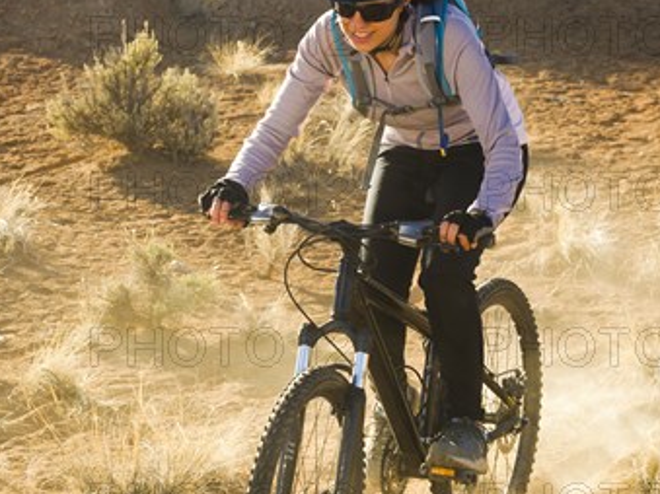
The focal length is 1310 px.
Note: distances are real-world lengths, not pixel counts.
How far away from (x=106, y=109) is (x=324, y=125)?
1615 millimetres

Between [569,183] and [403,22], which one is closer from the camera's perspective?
[403,22]

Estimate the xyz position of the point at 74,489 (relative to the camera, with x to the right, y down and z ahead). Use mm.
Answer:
(-1016, 966, 5190)

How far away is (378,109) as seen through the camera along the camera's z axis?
445 cm

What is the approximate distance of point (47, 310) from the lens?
709 cm

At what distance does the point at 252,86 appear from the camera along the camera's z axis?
10.7 metres

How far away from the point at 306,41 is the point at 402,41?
34cm

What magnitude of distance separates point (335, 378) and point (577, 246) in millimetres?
4057

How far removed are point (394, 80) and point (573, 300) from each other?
3.23 metres

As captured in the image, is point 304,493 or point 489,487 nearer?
point 304,493

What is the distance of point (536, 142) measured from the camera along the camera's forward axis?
379 inches

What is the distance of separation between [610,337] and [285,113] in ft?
10.00

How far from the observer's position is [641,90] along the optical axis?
423 inches

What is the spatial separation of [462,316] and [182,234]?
13.3 ft

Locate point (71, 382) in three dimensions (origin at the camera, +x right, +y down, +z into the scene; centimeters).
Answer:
(-121, 63, 606)

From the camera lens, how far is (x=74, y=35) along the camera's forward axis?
11.5m

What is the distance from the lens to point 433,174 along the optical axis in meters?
4.56

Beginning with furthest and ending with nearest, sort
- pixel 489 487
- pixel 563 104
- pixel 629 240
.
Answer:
pixel 563 104, pixel 629 240, pixel 489 487

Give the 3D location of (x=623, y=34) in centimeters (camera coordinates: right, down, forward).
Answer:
(267, -194, 1203)

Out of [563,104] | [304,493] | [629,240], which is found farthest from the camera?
[563,104]

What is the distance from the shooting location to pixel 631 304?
7193mm

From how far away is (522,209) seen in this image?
334 inches
